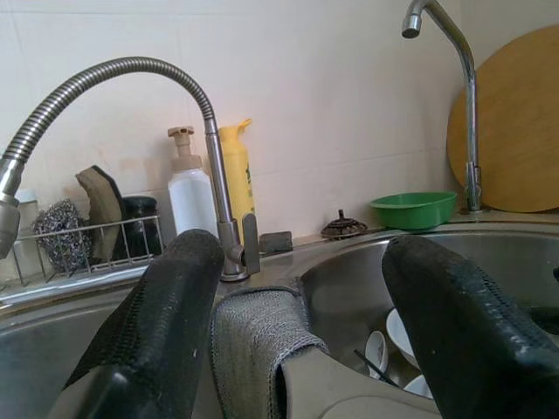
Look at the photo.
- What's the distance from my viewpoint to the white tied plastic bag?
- White tied plastic bag not found.
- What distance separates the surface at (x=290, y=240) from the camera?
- 55.2 cm.
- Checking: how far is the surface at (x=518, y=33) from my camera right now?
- 60.3 cm.
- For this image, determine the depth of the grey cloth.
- 29.4 cm.
